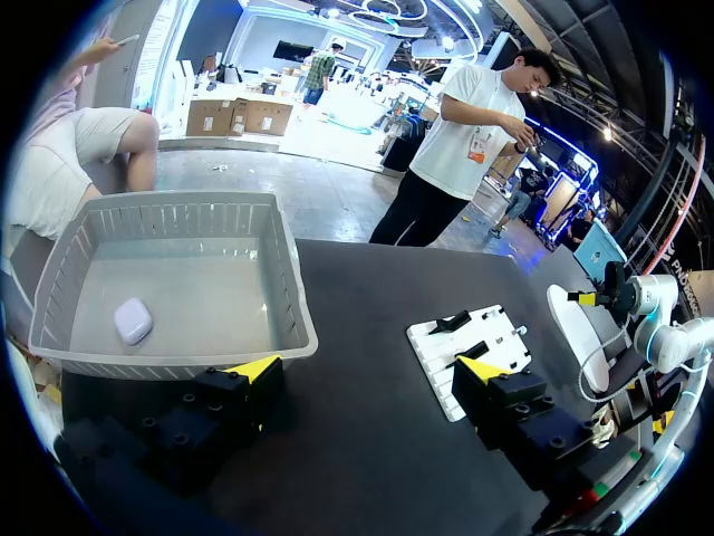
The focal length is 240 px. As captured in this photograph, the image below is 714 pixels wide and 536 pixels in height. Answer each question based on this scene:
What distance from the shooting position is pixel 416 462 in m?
0.20

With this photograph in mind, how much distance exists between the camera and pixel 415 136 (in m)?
2.74

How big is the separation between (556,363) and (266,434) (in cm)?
68.4

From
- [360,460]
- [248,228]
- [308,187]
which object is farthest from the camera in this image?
[308,187]

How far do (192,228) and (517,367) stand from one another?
1.989 feet

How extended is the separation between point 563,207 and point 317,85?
237.29 inches

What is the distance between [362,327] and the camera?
0.30m

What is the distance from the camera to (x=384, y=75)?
139.33 inches

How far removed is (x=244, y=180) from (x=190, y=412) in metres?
2.08

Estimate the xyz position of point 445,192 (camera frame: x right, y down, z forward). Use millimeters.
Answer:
(358, -371, 996)

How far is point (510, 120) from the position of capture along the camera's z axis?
62.9cm

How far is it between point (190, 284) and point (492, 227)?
3855 mm

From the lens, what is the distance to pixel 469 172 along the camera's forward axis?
3.027 feet

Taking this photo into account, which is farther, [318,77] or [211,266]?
[318,77]

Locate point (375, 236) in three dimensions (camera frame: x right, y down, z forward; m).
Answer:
(0.044, -0.213, 1.337)

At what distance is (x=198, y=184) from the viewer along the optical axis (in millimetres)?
1405

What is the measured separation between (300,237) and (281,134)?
1.95 m

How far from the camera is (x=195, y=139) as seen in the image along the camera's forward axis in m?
1.73

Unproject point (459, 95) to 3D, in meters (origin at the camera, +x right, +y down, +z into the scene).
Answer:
(0.379, -0.738, 0.714)

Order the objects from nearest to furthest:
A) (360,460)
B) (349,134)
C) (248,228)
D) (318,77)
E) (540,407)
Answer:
1. (540,407)
2. (360,460)
3. (248,228)
4. (318,77)
5. (349,134)

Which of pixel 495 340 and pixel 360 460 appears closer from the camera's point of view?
pixel 360 460

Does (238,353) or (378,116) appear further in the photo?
(378,116)

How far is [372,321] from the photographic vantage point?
314 millimetres
